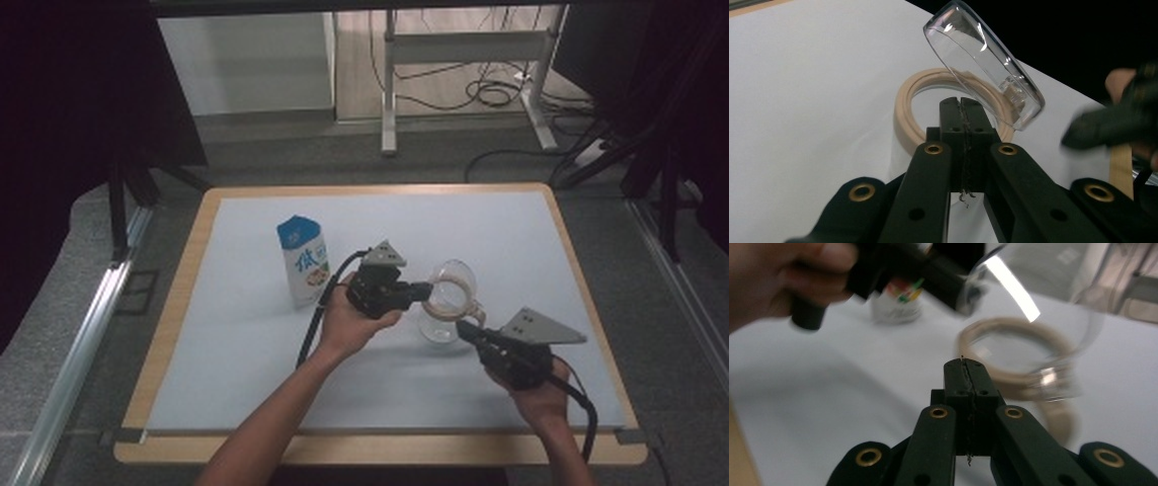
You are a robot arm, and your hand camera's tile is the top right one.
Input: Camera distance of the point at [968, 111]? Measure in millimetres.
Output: 103 millimetres
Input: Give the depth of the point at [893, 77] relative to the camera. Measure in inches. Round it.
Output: 11 inches
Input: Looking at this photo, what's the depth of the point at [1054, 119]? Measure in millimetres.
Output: 303 millimetres
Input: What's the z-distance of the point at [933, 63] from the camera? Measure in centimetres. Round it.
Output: 32 centimetres
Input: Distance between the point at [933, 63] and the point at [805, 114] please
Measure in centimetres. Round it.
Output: 18 centimetres
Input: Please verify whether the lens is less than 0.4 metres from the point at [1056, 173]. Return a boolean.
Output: true
